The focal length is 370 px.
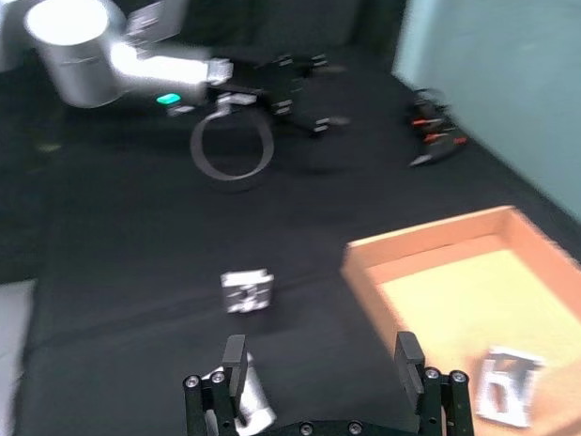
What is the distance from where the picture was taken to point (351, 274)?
0.348 metres

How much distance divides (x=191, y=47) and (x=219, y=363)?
0.965ft

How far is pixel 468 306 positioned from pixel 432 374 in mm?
242

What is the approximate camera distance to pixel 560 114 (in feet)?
2.361

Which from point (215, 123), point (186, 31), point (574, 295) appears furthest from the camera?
point (186, 31)

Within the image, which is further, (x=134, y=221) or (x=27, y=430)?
(x=134, y=221)

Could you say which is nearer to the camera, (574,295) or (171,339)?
(171,339)

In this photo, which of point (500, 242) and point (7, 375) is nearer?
point (7, 375)

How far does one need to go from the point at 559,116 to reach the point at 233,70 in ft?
2.250

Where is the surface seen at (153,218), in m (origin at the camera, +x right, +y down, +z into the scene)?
(-0.144, 0.001, 0.388)

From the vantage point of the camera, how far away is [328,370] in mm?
289

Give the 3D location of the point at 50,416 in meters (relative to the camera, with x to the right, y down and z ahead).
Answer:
(-0.162, 0.134, 0.247)

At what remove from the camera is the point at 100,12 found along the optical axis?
1.094ft

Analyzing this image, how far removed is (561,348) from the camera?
32.3 cm

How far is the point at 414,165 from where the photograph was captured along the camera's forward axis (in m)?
0.512

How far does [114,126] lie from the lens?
505mm

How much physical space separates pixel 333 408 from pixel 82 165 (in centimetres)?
38.4

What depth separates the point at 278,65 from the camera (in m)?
0.398

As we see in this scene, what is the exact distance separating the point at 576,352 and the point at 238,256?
1.043ft

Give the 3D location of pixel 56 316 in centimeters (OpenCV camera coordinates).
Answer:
(-19.0, 8.0, 29.9)

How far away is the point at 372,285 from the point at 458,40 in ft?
2.863

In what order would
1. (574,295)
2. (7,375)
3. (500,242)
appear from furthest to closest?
1. (500,242)
2. (574,295)
3. (7,375)

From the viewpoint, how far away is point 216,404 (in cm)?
12.5
